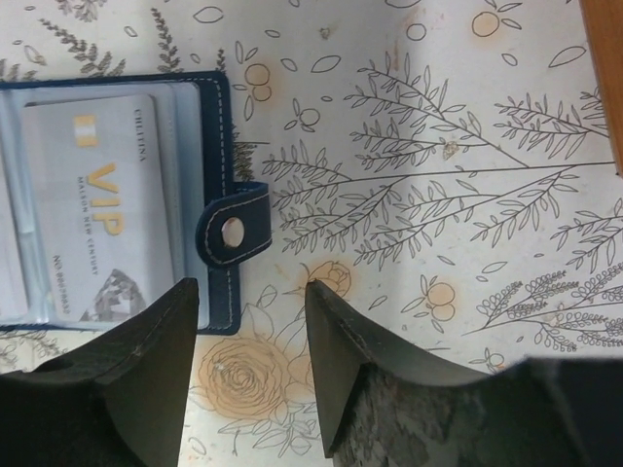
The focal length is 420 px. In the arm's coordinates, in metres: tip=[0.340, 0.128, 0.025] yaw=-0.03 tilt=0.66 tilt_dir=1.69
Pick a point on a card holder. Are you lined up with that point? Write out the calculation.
Card holder: at (219, 218)
Going straight down, the gripper lands at: (258, 270)
Error right in the picture ~ -0.008 m
Error up in the picture ~ 0.029 m
Picture right, in the arm's axes = (cos(yaw), sin(yaw)) = (cos(-0.03), sin(-0.03)) = (1.000, -0.030)
Picture up, in the arm's axes = (-sin(yaw), cos(yaw)) = (0.030, 1.000)
Move = error right * picture right + error up * picture up = -0.008 * (1.000, -0.030) + 0.029 * (0.030, 1.000) = (-0.007, 0.029) m
Target = tip + move = (0.340, 0.128) + (-0.007, 0.029) = (0.333, 0.157) m
Length of the move = sqrt((-0.007)**2 + 0.029**2) = 0.030 m
Lined up (within 0.02 m)? 0.030 >= 0.02, so no
